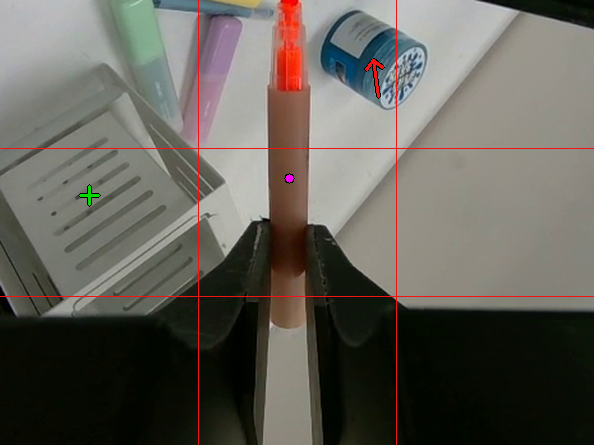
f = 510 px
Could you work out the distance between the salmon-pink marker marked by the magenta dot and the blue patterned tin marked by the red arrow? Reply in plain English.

Straight-line distance, the salmon-pink marker marked by the magenta dot to the blue patterned tin marked by the red arrow: 302 mm.

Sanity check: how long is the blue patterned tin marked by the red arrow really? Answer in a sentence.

In real life, the blue patterned tin marked by the red arrow is about 91 mm long.

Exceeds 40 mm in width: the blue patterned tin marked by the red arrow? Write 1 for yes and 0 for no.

1

